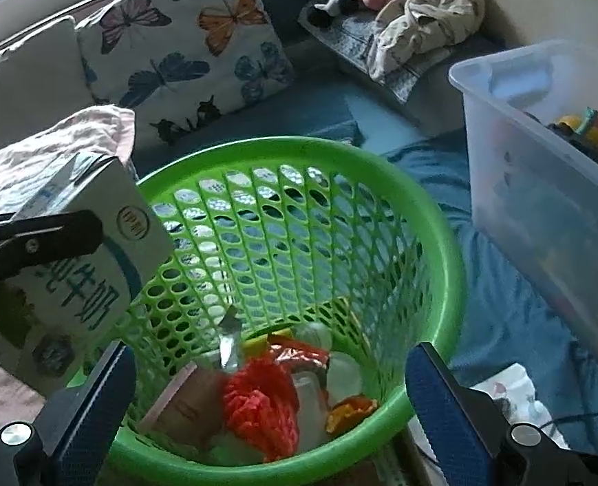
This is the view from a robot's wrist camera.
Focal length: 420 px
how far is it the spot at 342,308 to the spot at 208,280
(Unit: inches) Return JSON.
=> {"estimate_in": 5.5}
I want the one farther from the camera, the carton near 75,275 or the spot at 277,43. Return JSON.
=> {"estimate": "spot at 277,43"}
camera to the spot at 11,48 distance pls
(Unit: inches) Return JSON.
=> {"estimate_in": 37.5}
